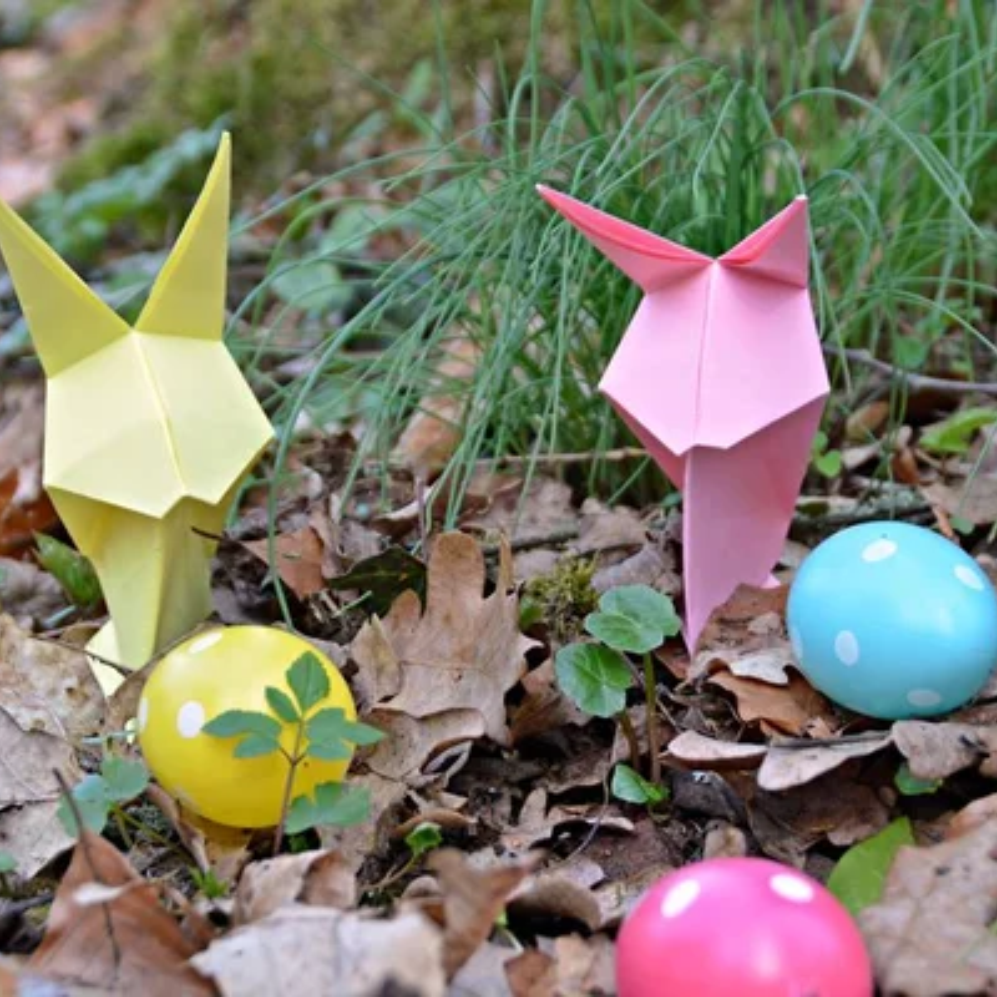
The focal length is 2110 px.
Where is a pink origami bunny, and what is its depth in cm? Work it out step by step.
Location: (719, 387)
Edges: (699, 252), (744, 581)
Size in the image = sqrt((744 - 699)^2 + (581 - 252)^2) = 332 px
Real size: about 8.8 cm
Distance = focal length * real size / size in the image = 2110 * 8.8 / 332 = 55.9 cm
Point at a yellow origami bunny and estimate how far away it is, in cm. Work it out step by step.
Location: (143, 424)
Edges: (153, 654), (223, 140)
Size in the image = sqrt((223 - 153)^2 + (654 - 140)^2) = 519 px
Real size: about 13.8 cm
Distance = focal length * real size / size in the image = 2110 * 13.8 / 519 = 56.1 cm
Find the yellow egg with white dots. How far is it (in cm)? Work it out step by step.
Location: (223, 691)
Edges: (220, 823), (245, 626)
Size in the image = sqrt((245 - 220)^2 + (823 - 626)^2) = 199 px
Real size: about 4.9 cm
Distance = focal length * real size / size in the image = 2110 * 4.9 / 199 = 52.0 cm
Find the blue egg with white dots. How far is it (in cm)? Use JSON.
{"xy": [896, 621], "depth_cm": 52.0}
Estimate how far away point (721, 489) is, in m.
0.57
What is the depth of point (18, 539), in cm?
71.5
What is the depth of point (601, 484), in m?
0.68
